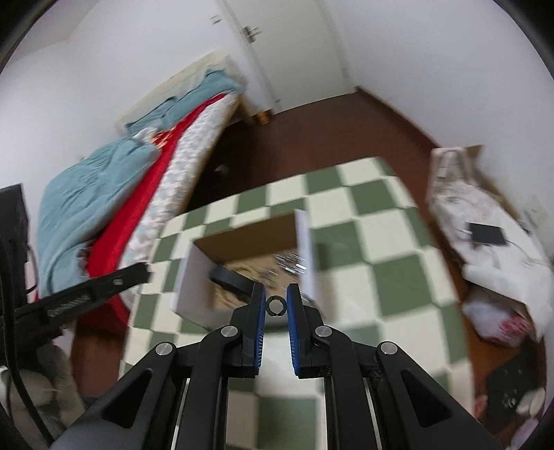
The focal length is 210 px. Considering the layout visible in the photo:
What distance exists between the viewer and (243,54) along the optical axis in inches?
57.32

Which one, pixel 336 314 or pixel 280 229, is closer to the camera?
pixel 336 314

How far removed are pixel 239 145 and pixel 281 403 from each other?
190.6 centimetres

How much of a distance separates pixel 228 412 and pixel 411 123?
1549 mm

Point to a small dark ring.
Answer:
(276, 305)

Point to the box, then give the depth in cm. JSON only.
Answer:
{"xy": [194, 287], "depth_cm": 28.9}

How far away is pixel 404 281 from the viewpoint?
22.4cm

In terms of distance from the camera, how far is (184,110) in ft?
4.856

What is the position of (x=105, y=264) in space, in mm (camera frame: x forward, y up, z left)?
(445, -80, 464)

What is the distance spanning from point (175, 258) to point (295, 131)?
1494 millimetres

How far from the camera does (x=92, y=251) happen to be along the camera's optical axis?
20.58 inches

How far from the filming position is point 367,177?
0.354 m

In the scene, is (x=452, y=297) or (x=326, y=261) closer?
(x=452, y=297)

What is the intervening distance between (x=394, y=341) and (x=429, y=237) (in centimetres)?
15.1

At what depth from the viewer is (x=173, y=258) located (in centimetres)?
41.8

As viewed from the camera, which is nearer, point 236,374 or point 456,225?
point 236,374

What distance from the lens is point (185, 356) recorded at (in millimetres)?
65

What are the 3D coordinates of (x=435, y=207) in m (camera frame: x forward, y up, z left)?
(0.538, 0.089, -0.508)

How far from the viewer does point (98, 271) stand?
440mm
